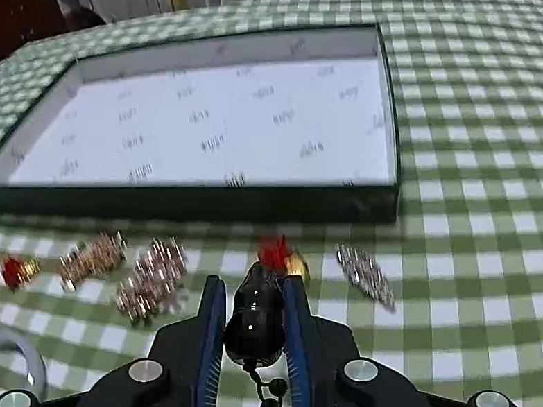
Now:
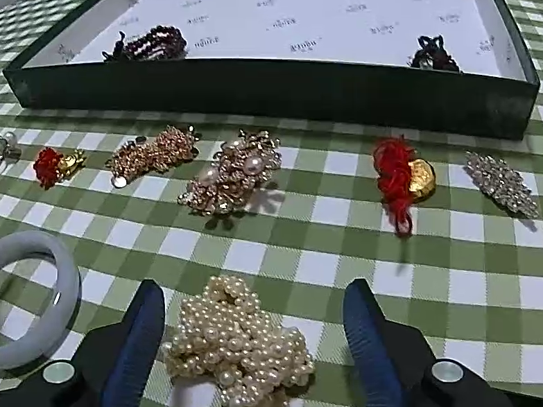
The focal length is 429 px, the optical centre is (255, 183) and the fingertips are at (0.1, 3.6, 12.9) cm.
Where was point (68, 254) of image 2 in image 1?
[33, 349]
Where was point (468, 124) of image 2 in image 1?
[345, 215]
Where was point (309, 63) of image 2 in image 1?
[201, 187]
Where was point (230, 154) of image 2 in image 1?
[145, 265]
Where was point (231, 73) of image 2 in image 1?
[143, 193]
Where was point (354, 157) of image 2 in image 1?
[244, 256]
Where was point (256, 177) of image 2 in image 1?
[163, 286]
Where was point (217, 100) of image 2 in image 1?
[137, 209]
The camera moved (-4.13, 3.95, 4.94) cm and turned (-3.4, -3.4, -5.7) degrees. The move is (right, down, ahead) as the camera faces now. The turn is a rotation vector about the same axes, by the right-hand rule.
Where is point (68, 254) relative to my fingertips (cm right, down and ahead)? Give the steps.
Same point in image 1: (33, 349)
Lens distortion: too large to triangulate
Depth by eye ≈ 16.9 cm
Right of the camera ≈ -8.0 cm
Down from the camera ≈ 3.0 cm
Offset = (right, down, depth) - fingertips = (-8.0, 3.0, 16.9) - (0.1, 3.6, 12.9) = (-8.1, -0.6, 4.0) cm
Between the fingers? no
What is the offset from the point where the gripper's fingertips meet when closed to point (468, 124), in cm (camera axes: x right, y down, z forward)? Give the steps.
Same point in image 1: (345, 215)
Lens distortion: too large to triangulate
Depth by eye ≈ 18.9 cm
Right of the camera ≈ 10.4 cm
Down from the camera ≈ -2.9 cm
Offset = (right, down, depth) - fingertips = (10.4, -2.9, 18.9) - (0.1, 3.6, 12.9) = (10.3, -6.5, 6.0) cm
Between the fingers? no
